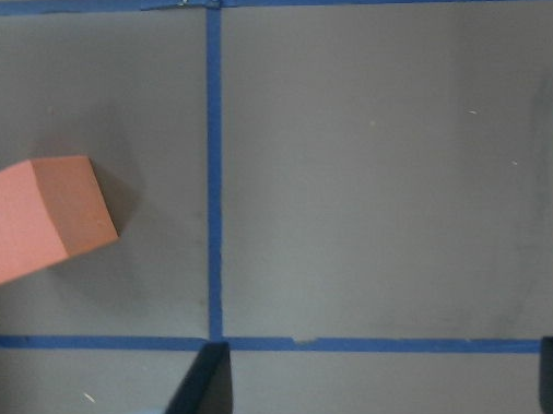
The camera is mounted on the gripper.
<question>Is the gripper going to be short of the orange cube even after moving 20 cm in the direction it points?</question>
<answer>no</answer>
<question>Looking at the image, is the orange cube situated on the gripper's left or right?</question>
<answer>left</answer>
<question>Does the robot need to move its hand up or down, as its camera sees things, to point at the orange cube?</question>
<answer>up</answer>
